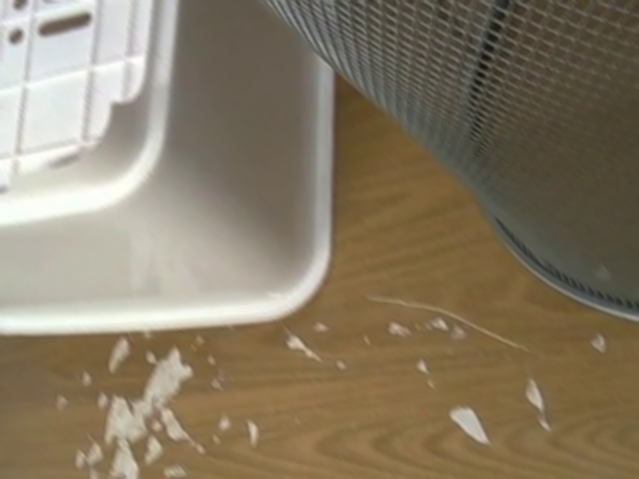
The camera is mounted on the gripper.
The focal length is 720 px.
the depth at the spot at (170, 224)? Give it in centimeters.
I'd say 33.2 cm.
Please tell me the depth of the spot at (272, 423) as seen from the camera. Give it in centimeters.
Estimated at 40.4 cm.
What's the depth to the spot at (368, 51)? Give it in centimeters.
Roughly 15.2 cm.
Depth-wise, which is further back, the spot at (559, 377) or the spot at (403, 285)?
The spot at (403, 285) is further away.
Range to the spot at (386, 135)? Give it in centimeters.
Approximately 40.9 cm.
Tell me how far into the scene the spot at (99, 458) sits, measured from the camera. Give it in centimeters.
The camera is 48.6 cm from the spot at (99, 458).
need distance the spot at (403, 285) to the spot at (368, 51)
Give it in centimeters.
Just about 23.7 cm.
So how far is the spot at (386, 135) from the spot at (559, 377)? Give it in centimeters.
They're about 16.6 cm apart.
